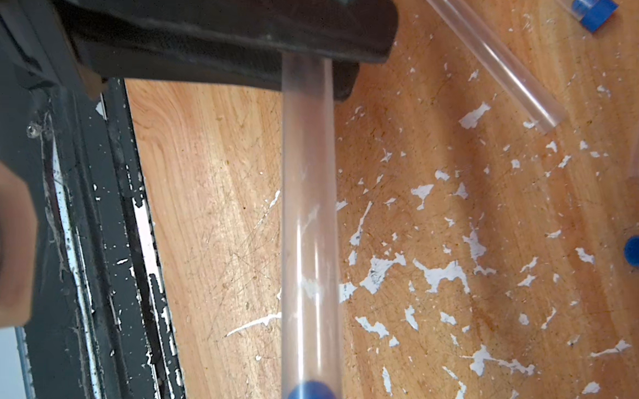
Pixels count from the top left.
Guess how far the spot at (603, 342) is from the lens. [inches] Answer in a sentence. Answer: The distance from the camera to the spot at (603, 342) is 8.4 in.
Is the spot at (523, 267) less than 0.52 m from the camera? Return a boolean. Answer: True
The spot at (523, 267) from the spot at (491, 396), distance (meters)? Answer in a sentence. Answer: The spot at (491, 396) lies at a distance from the spot at (523, 267) of about 0.077 m.
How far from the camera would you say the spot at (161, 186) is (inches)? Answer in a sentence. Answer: The spot at (161, 186) lies at roughly 10.5 in from the camera.
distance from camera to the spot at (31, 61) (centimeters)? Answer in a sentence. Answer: The spot at (31, 61) is at a depth of 11.4 cm.
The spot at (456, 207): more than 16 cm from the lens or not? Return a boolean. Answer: True
